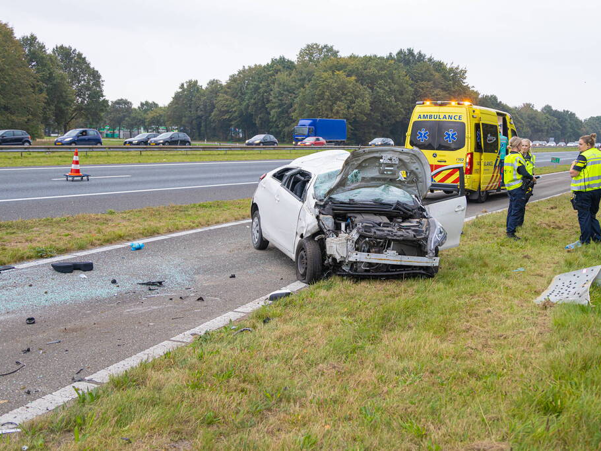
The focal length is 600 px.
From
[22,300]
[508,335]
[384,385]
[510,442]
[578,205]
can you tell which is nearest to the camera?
[510,442]

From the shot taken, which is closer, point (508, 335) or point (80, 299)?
point (508, 335)

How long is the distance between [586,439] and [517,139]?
25.5ft

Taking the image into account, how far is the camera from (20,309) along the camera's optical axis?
577 cm

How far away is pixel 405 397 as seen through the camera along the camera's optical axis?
12.2ft

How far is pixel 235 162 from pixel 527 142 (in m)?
21.1

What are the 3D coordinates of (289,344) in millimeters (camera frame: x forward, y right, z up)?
(4698, -87, -922)

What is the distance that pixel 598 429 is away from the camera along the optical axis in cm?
324

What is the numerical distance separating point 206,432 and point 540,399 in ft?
6.50

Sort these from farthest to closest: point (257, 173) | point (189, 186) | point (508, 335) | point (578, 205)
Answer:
1. point (257, 173)
2. point (189, 186)
3. point (578, 205)
4. point (508, 335)

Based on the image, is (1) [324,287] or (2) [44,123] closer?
(1) [324,287]

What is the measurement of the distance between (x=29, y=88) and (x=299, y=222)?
61.1m

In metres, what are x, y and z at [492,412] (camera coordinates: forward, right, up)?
(3.51, 1.12, -1.09)

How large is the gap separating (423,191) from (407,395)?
13.5 ft

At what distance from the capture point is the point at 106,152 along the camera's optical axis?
106 ft

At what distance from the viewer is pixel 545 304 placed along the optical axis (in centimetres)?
586

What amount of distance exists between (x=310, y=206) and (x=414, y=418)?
3880 mm

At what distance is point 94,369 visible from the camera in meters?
4.37

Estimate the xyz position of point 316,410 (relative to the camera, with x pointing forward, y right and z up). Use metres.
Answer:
(3.58, 0.10, -1.09)

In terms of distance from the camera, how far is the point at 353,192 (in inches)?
285

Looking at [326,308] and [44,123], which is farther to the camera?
[44,123]

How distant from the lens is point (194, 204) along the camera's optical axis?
1370 centimetres

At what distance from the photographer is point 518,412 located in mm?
3504
